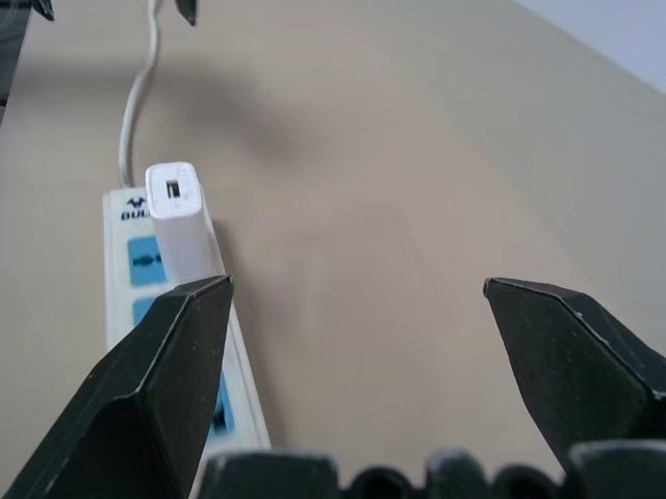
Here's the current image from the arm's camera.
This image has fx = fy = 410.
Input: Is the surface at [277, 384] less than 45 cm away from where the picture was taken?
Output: yes
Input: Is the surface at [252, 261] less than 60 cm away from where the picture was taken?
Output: yes
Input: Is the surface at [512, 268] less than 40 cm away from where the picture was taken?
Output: yes
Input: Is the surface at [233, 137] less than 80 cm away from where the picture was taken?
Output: yes
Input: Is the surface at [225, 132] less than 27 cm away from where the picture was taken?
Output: no
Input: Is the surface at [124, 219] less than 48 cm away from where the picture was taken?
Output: yes
